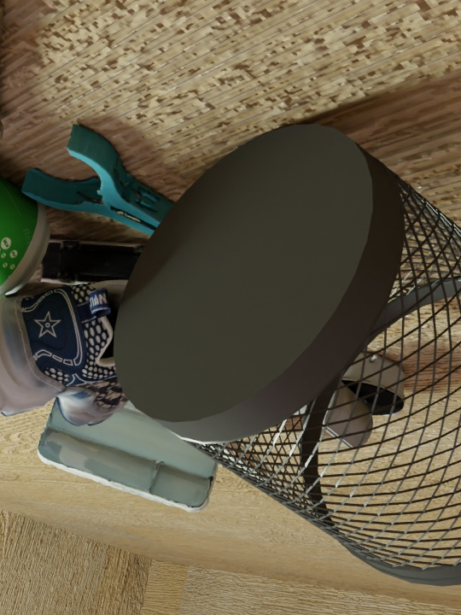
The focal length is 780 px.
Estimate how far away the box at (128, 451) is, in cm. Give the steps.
Edge pixels: (46, 420), (215, 476)
Real span ≈ 19.5 cm
Apparent span = sqrt((215 - 46)^2 + (476 - 420)^2) = 178 px
Depth = focal length * real span / apparent span = 780 * 19.5 / 178 = 85.4 cm
